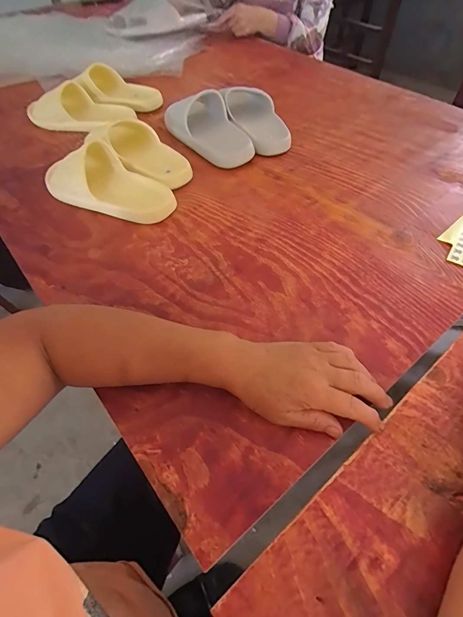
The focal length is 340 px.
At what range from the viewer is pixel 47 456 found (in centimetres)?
117.5

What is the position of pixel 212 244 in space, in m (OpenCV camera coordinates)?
(-0.028, -0.096, 0.504)

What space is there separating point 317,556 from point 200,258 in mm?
359

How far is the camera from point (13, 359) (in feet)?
0.98

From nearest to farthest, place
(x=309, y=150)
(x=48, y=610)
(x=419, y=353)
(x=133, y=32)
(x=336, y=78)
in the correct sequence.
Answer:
(x=48, y=610), (x=419, y=353), (x=309, y=150), (x=336, y=78), (x=133, y=32)

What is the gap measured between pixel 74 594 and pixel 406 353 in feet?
1.21

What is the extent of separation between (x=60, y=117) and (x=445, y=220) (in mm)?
783

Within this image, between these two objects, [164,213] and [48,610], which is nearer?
[48,610]

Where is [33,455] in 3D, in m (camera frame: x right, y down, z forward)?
(-0.686, 0.509, 1.170)

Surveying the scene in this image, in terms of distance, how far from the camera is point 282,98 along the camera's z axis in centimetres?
79.3

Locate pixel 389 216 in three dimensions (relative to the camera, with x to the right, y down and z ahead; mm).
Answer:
(247, -144, 529)

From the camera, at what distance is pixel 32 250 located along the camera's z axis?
50.5 cm

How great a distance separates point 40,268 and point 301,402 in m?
0.41

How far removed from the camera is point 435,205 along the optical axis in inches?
21.55

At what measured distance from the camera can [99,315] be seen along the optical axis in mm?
342

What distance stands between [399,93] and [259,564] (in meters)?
0.95

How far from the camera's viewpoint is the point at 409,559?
271 mm

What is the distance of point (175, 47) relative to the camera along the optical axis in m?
1.02

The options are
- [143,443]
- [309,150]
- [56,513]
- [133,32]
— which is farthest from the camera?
[133,32]

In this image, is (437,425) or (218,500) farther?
(437,425)

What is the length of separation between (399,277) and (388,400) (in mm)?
187

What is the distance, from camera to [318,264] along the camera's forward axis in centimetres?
47.0

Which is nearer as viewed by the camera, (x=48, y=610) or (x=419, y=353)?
(x=48, y=610)
